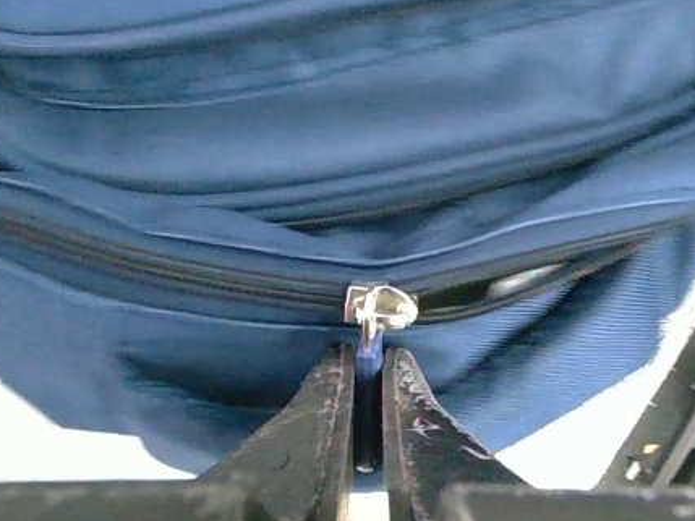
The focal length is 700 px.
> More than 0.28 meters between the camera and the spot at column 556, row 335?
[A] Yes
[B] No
B
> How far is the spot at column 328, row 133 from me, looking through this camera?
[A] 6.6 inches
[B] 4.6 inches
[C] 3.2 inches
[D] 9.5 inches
A
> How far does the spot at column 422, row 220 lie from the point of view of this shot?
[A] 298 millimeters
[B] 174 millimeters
B
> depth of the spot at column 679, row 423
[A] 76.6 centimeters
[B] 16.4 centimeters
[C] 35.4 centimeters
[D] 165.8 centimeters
C
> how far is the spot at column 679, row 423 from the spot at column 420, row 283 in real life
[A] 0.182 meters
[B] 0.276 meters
B
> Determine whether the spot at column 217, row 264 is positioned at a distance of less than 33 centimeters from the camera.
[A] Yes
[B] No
A
